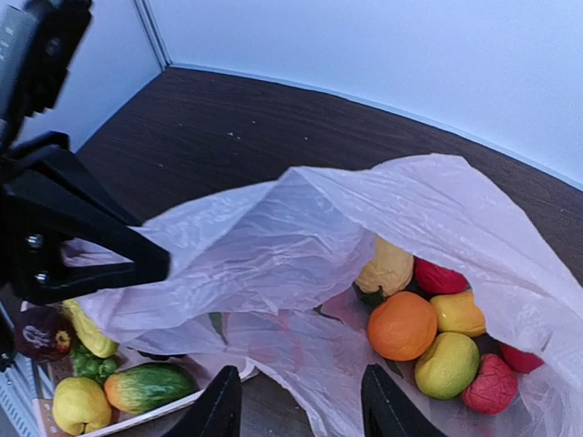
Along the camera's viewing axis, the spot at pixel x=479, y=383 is 24.3 cm out.
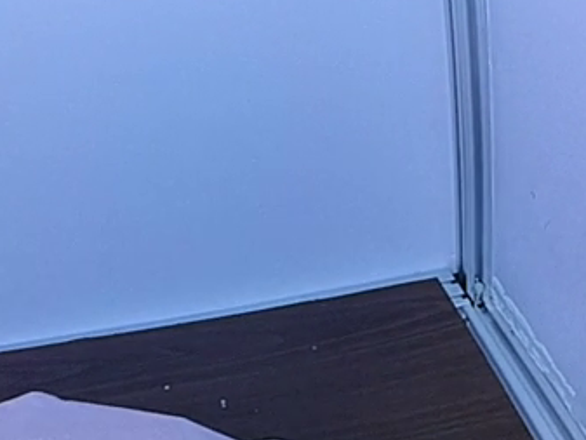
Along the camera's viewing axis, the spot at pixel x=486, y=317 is 51.7 cm out.
